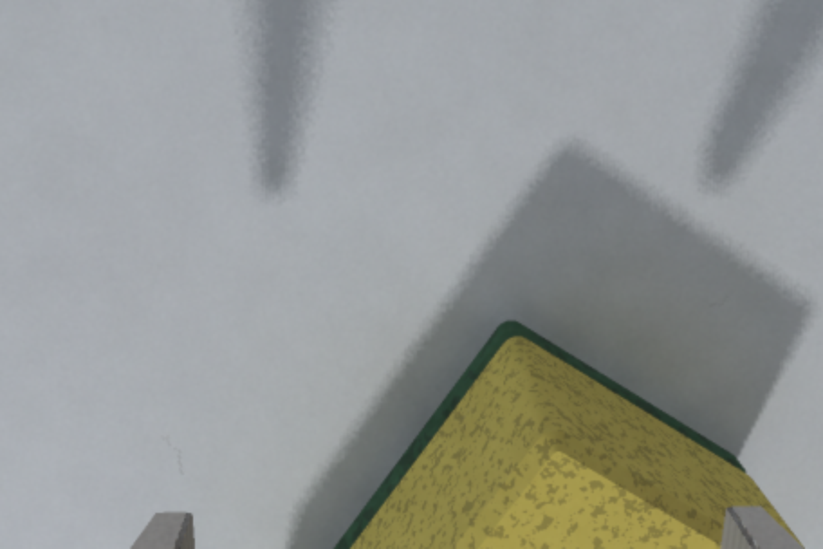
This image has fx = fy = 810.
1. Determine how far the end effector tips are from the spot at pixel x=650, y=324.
62 mm
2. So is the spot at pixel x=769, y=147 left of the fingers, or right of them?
right
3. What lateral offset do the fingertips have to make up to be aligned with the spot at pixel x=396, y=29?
left: 8 mm
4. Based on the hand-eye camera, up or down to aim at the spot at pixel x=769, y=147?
up
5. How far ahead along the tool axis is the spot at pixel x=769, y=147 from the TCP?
48 mm
